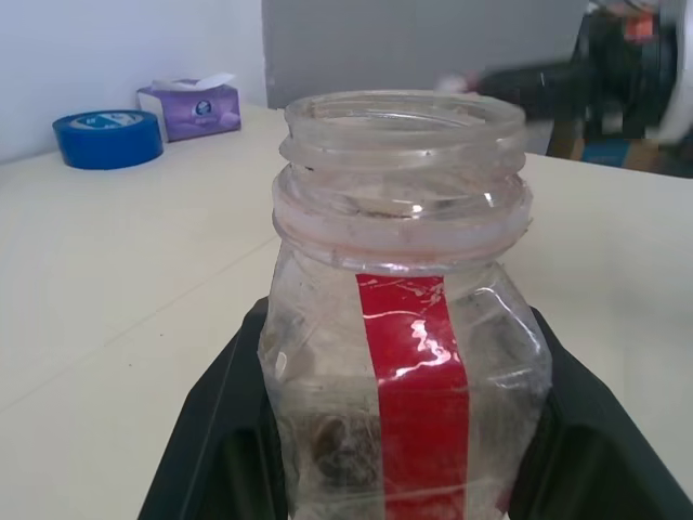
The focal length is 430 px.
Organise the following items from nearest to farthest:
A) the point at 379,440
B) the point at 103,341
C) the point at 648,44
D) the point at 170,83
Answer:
the point at 379,440
the point at 648,44
the point at 103,341
the point at 170,83

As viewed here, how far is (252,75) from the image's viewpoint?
79.3 cm

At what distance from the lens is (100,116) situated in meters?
0.552

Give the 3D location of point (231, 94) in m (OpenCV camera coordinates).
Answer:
(-0.172, -0.246, 0.629)

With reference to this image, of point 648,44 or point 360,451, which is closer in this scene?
point 360,451

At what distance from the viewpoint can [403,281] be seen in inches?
2.54

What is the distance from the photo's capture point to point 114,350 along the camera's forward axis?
0.824 feet

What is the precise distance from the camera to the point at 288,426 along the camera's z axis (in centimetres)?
6.1

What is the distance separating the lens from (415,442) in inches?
2.34

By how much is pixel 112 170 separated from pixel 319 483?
21.30 inches

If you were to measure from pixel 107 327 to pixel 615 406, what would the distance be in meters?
0.281

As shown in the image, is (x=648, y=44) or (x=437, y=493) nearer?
(x=437, y=493)

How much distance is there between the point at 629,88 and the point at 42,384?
331mm

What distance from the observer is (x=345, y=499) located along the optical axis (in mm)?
63

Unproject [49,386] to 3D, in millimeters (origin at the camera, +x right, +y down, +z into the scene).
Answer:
(-160, 67, 227)

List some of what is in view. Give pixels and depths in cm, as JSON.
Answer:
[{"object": "red strip", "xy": [417, 401], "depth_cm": 5.7}]

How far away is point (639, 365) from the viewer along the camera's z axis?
0.245 metres

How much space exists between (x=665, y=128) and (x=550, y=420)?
207 mm
